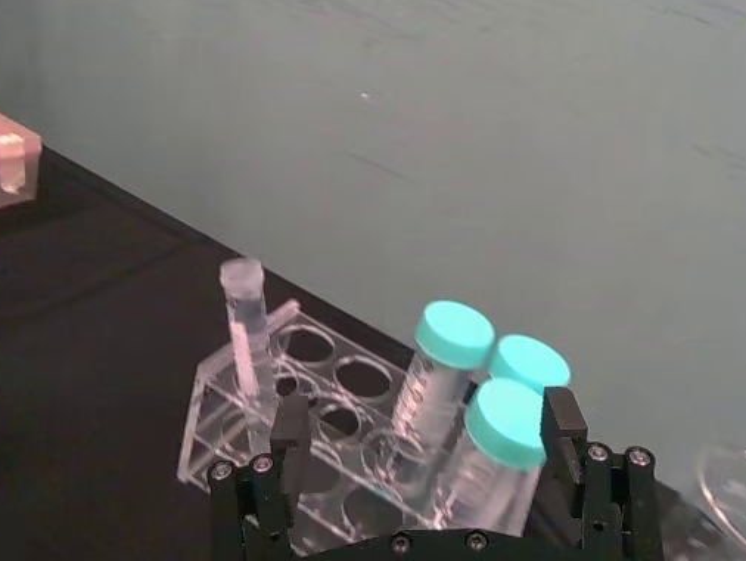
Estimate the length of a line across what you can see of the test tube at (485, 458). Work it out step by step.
Actual size ≈ 3.1 cm
Opposite edges: (455, 448), (532, 475)
Size in pixels = √((532 - 455)² + (475 - 448)²) = 82 px
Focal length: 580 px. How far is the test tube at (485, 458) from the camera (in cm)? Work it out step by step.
Distance = focal length · actual size / size in pixels = 580 · 3.1 / 82 = 21.9 cm
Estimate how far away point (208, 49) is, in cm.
86.0
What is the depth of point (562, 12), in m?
0.654
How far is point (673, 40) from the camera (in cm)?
61.6
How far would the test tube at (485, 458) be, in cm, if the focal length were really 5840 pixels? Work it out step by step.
Distance = focal length · actual size / size in pixels = 5840 · 3.1 / 82 = 220.8 cm
